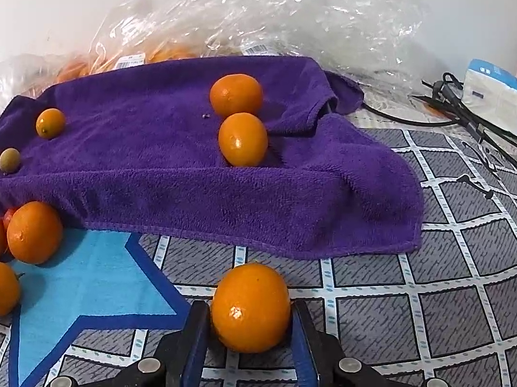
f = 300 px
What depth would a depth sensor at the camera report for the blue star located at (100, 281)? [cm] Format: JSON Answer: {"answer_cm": 14.1}
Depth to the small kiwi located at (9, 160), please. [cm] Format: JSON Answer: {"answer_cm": 20.4}
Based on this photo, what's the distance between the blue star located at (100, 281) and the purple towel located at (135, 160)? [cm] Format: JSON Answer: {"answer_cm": 9.9}
